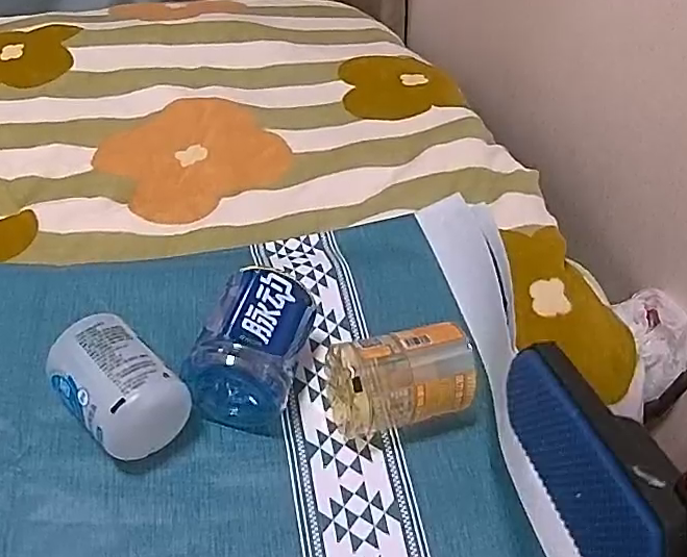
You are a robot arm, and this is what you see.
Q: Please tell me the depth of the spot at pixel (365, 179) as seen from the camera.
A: 0.761 metres
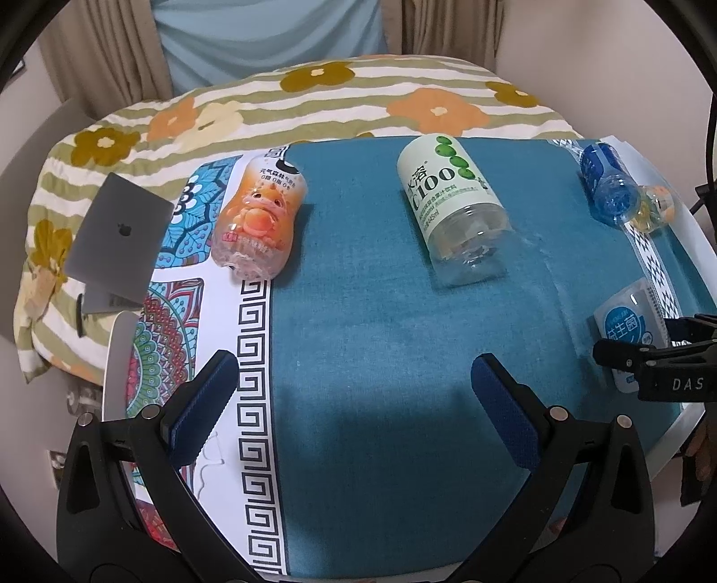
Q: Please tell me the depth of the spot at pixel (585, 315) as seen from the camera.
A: 0.150 metres
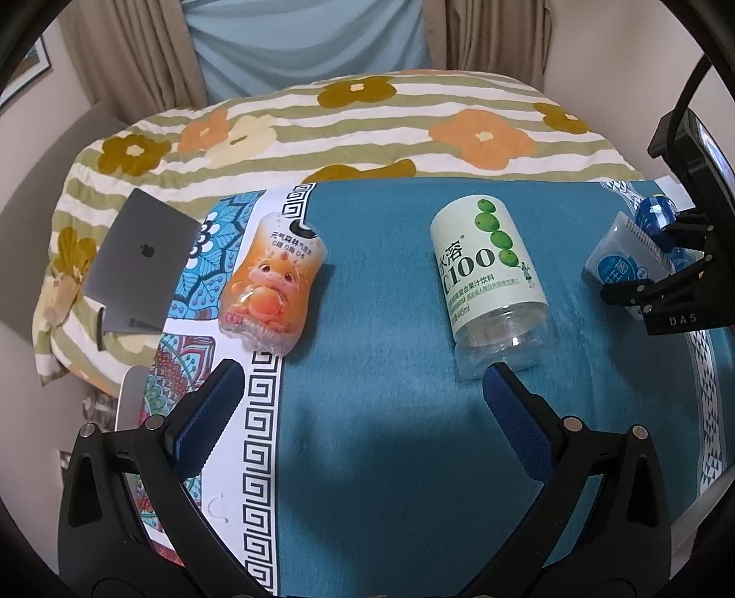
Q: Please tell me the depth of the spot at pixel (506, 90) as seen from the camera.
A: 0.602 metres
